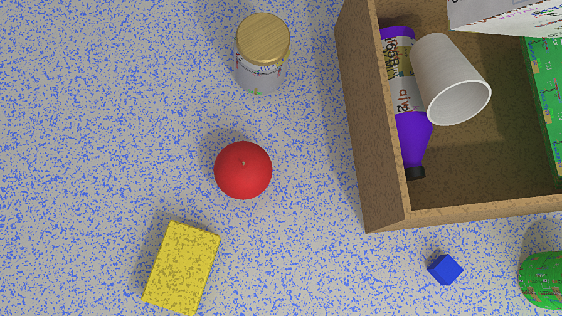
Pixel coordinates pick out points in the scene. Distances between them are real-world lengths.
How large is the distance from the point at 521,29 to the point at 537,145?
256mm

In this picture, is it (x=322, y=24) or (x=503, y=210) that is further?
(x=322, y=24)

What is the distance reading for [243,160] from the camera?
0.63 meters

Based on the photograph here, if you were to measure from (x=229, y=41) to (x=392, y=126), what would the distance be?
303 mm

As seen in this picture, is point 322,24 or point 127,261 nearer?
point 127,261

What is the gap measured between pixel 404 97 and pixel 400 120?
0.03 m

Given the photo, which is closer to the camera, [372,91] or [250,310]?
[372,91]

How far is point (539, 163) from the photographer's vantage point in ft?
2.39

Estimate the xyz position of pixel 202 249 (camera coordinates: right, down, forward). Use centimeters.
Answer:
(-9.5, 11.2, 62.8)

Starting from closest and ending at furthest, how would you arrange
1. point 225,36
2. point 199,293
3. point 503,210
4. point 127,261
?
point 503,210 → point 199,293 → point 127,261 → point 225,36

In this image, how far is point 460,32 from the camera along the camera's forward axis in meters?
0.77

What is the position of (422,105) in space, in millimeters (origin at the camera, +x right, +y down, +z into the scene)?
(183, -68, 665)

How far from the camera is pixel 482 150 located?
72.7 cm

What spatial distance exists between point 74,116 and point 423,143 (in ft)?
1.52

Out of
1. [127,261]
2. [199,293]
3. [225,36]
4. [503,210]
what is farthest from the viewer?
[225,36]

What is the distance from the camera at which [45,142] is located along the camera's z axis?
2.242 ft

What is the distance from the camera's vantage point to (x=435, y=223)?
652mm

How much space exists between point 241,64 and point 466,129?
0.34m

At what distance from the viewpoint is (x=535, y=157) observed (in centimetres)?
73.1

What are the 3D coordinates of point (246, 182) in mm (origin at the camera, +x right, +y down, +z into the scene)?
(-42, 30, 627)

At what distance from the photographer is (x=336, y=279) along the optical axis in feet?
2.21

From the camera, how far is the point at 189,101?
2.336 ft

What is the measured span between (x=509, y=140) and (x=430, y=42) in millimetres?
212
